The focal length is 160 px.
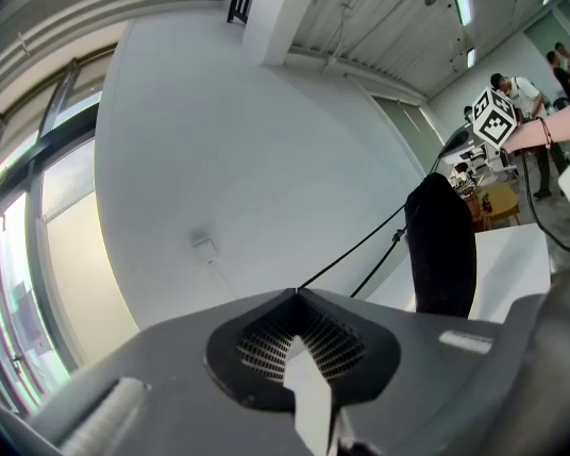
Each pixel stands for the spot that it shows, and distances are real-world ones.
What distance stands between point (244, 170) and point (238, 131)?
24.3cm

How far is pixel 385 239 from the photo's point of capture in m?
0.89

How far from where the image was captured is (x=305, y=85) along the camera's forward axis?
1.01 meters

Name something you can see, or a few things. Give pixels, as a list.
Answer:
- bag (440,246)

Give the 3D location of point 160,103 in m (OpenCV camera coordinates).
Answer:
(-0.715, -0.663, 0.600)

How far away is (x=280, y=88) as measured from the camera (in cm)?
90.0

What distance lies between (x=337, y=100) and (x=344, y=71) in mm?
775

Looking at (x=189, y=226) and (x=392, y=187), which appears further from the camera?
(x=392, y=187)

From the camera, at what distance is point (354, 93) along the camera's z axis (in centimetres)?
128.1

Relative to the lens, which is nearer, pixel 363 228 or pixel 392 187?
pixel 363 228

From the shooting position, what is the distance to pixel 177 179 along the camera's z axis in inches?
23.33

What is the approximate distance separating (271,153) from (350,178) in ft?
1.67

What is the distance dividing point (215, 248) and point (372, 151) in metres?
1.28

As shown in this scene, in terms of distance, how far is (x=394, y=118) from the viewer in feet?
5.89

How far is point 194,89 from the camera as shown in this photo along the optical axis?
680mm

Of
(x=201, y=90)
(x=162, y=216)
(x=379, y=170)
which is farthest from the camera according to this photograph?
(x=379, y=170)

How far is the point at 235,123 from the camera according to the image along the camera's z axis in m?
0.73

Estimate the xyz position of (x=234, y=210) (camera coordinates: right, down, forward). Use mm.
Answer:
(-212, -69, 653)
